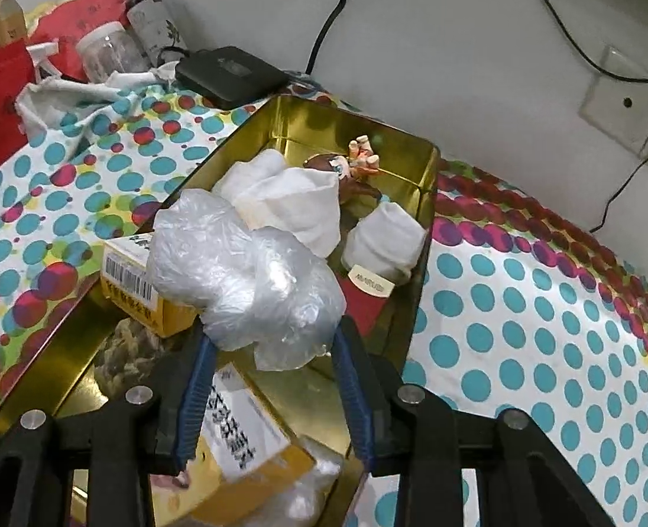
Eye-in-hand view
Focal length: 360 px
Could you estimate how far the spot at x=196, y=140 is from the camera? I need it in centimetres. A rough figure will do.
~33 centimetres

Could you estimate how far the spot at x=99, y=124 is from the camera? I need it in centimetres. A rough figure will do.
~31 centimetres

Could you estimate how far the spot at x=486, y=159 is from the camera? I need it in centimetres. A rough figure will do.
~38 centimetres

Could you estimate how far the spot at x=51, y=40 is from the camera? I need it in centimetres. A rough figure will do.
~34 centimetres

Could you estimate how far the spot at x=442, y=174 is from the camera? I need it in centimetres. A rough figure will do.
~36 centimetres

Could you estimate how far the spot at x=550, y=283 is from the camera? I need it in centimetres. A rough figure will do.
~30 centimetres

